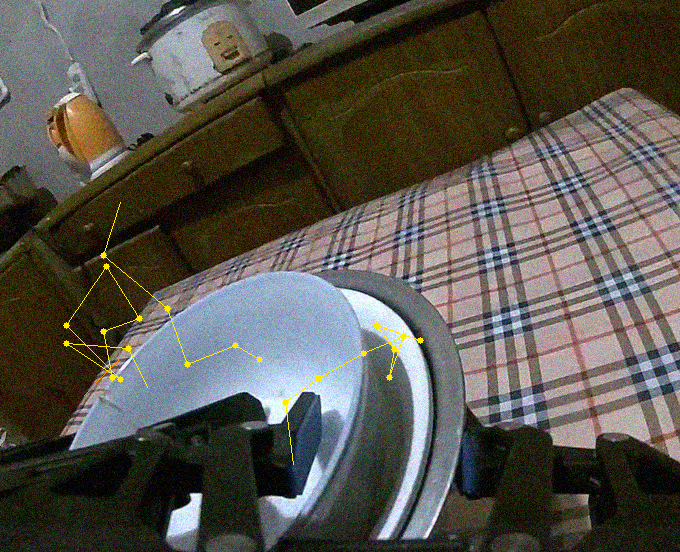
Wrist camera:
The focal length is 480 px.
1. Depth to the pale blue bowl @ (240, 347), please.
I'd estimate 17.7 cm.
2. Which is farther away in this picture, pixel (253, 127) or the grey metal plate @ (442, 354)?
Pixel (253, 127) is the farther one.
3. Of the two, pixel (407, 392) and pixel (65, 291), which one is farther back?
That would be pixel (65, 291).
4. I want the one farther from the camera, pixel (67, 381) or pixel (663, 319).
Pixel (67, 381) is the farther one.
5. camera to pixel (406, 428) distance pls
About 11.4 cm from the camera.
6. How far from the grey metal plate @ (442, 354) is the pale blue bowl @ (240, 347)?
Around 8.1 cm.
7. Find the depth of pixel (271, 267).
Estimated at 70.6 cm.
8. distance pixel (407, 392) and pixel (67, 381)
Straight line: 138.3 cm.
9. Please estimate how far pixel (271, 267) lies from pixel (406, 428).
Just about 60.6 cm.
